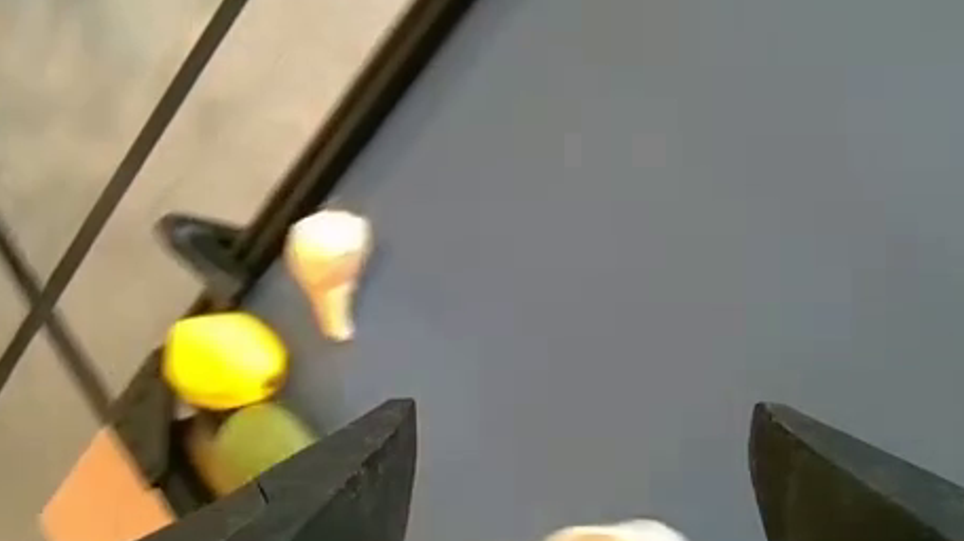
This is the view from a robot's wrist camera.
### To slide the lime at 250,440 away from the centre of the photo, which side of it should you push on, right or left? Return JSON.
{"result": "right"}

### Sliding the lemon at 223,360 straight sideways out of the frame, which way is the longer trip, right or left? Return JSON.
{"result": "right"}

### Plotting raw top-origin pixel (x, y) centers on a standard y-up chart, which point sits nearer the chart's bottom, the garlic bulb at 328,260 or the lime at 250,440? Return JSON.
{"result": "the garlic bulb"}

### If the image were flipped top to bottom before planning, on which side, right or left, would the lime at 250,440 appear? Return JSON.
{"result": "left"}

